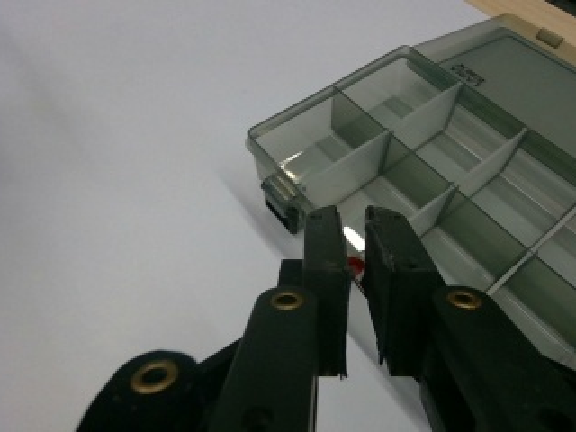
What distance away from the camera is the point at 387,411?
18.0cm

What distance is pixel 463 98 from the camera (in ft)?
0.77

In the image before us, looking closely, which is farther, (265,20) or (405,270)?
(265,20)

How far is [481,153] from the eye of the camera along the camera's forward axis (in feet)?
0.82

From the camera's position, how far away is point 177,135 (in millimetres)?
277

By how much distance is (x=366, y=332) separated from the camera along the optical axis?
0.20 metres

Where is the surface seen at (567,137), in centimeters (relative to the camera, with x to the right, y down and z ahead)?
(19.3, -5.4, 25.4)

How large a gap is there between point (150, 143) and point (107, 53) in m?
0.11

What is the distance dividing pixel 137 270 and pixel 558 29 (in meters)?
0.41

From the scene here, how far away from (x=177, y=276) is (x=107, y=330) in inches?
1.69

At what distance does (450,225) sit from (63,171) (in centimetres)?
24.4

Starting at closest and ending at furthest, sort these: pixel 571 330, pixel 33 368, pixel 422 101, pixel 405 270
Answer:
pixel 405 270, pixel 571 330, pixel 33 368, pixel 422 101

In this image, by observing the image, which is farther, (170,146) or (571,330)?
(170,146)

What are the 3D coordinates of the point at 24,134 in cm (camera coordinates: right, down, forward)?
(-18.2, -5.7, 28.4)

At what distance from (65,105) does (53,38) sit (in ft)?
0.28

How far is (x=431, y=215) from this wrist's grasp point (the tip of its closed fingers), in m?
0.11

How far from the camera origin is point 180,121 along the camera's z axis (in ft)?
0.93

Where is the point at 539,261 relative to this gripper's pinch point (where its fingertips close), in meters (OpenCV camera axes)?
(0.097, 0.015, 0.059)

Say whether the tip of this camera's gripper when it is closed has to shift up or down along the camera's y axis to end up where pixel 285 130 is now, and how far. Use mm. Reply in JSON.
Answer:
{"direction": "up", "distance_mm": 58}

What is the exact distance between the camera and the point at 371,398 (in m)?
0.18

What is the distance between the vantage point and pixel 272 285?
21.5cm

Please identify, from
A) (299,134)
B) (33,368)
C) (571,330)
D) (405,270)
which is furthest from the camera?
(299,134)

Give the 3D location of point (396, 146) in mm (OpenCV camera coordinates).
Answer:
(61, -39, 215)

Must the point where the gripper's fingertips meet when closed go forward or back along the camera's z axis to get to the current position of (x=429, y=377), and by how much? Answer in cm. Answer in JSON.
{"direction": "back", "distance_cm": 3.9}

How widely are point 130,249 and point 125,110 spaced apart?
0.379ft

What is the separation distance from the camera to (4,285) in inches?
8.87
